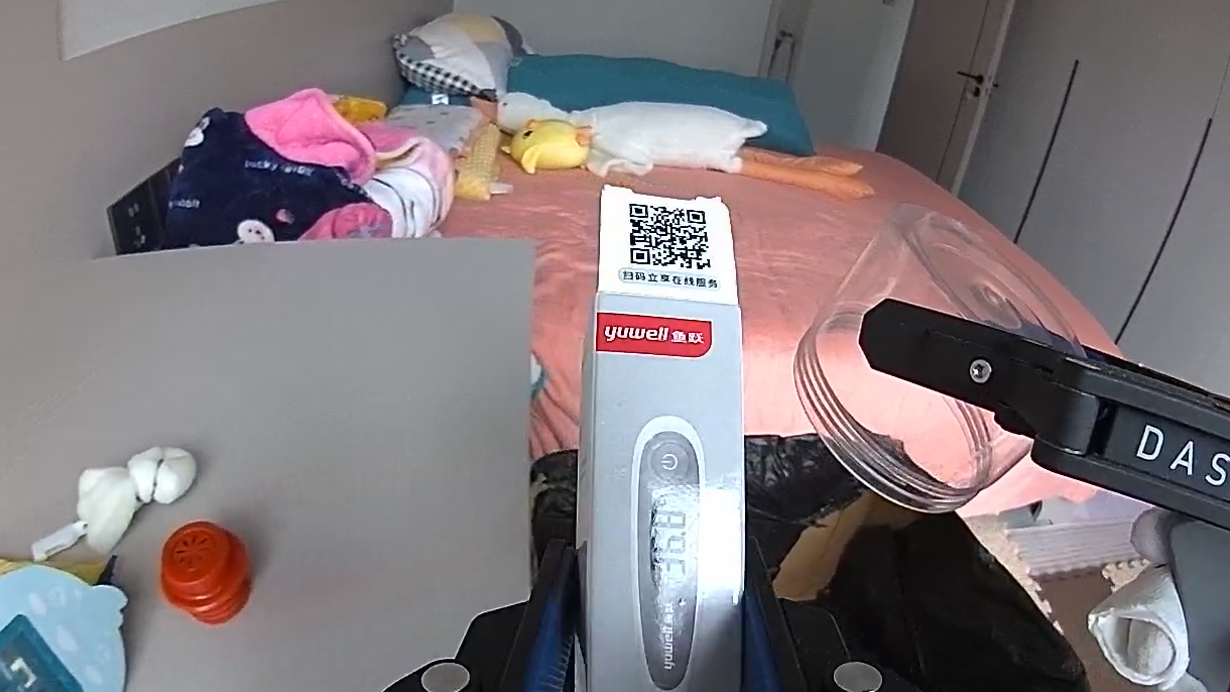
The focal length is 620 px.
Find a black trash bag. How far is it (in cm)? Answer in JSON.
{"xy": [854, 546], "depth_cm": 58.6}
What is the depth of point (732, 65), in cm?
278.9
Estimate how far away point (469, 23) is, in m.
1.724
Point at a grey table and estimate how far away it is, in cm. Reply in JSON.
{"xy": [248, 407], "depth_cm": 32.1}
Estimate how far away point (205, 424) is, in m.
0.305
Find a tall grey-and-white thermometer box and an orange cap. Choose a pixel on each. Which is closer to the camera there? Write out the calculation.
Tall grey-and-white thermometer box: at (665, 587), depth: about 10.3 cm
Orange cap: at (205, 573), depth: about 20.2 cm
Depths: 10.3 < 20.2
Closer to the camera: tall grey-and-white thermometer box
